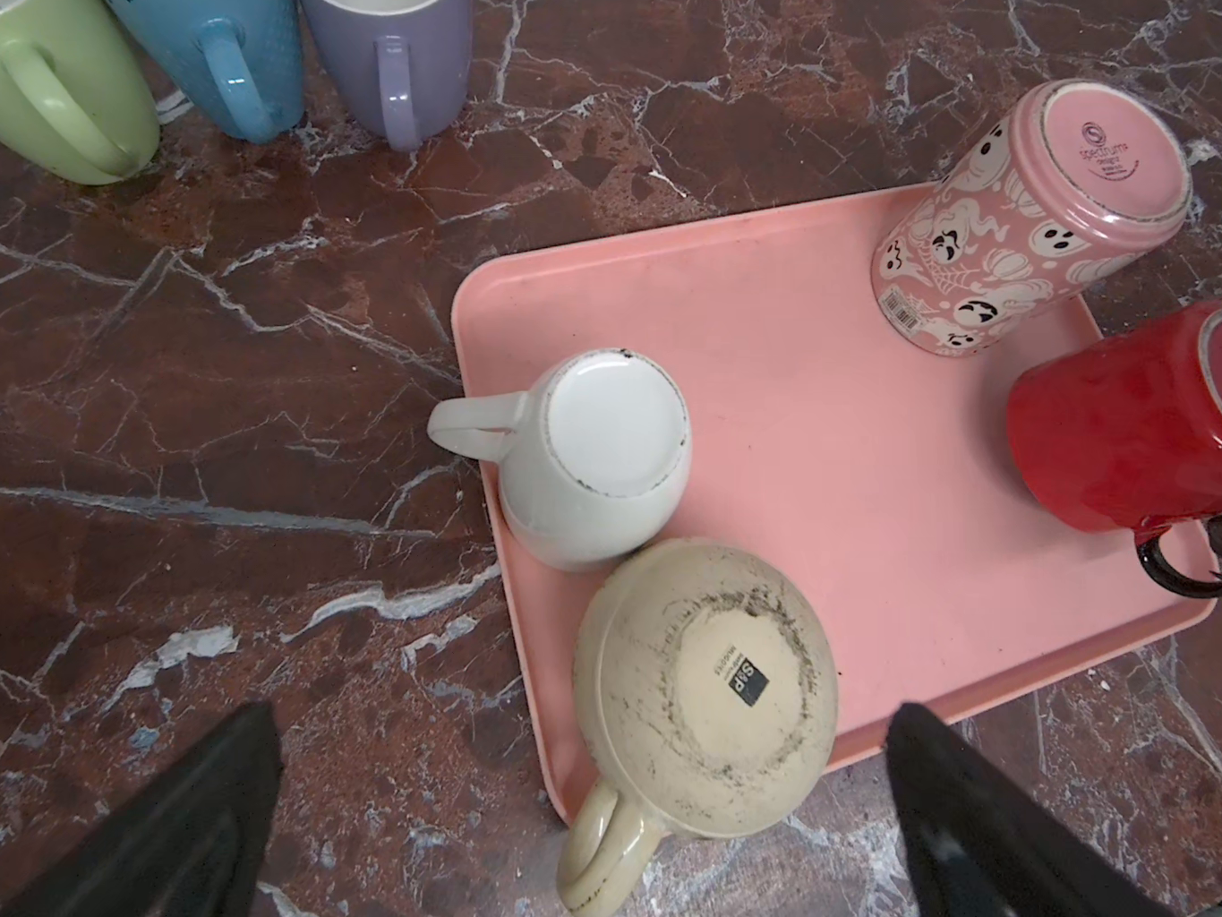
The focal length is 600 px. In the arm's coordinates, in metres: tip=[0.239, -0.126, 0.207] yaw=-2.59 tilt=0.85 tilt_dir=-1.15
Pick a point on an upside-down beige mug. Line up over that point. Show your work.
Upside-down beige mug: at (706, 691)
Going straight down, the gripper lands at: (527, 680)
Offset right in the image: about 0.055 m
Offset up in the image: about 0.000 m
Image right, in the arm's axes = (cos(yaw), sin(yaw)) = (cos(-2.59), sin(-2.59)) = (-0.852, -0.524)
Image up, in the arm's axes = (-sin(yaw), cos(yaw)) = (0.524, -0.852)
Move = offset right * image right + offset up * image up = 0.055 * (-0.852, -0.524) + 0.000 * (0.524, -0.852) = (-0.047, -0.029) m
Goal = tip + move = (0.239, -0.126) + (-0.047, -0.029) = (0.192, -0.155) m
Distance to move = sqrt((-0.047)^2 + (-0.029)^2) = 0.055 m
Lined up before moving (within 0.02 m)? 0.055 >= 0.02, so no
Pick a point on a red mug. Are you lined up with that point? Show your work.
Red mug: at (1170, 411)
Going straight down, the gripper lands at: (527, 680)
Offset right in the image: about 0.258 m
Offset up in the image: about 0.098 m
Image right, in the arm's axes = (cos(yaw), sin(yaw)) = (cos(-2.59), sin(-2.59)) = (-0.852, -0.524)
Image up, in the arm's axes = (-sin(yaw), cos(yaw)) = (0.524, -0.852)
Move = offset right * image right + offset up * image up = 0.258 * (-0.852, -0.524) + 0.098 * (0.524, -0.852) = (-0.168, -0.219) m
Goal = tip + move = (0.239, -0.126) + (-0.168, -0.219) = (0.071, -0.345) m
Distance to move = sqrt((-0.168)^2 + (-0.219)^2) = 0.276 m
Lined up (within 0.02 m)? 0.276 >= 0.02, so no
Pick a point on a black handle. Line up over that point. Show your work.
Black handle: at (1166, 578)
Going straight down, the gripper lands at: (527, 680)
Offset right in the image: about 0.306 m
Offset up in the image: about 0.042 m
Image right, in the arm's axes = (cos(yaw), sin(yaw)) = (cos(-2.59), sin(-2.59)) = (-0.852, -0.524)
Image up, in the arm's axes = (-sin(yaw), cos(yaw)) = (0.524, -0.852)
Move = offset right * image right + offset up * image up = 0.306 * (-0.852, -0.524) + 0.042 * (0.524, -0.852) = (-0.239, -0.196) m
Goal = tip + move = (0.239, -0.126) + (-0.239, -0.196) = (0.000, -0.322) m
Distance to move = sqrt((-0.239)^2 + (-0.196)^2) = 0.309 m
Lined up before moving (within 0.02 m)? 0.309 >= 0.02, so no
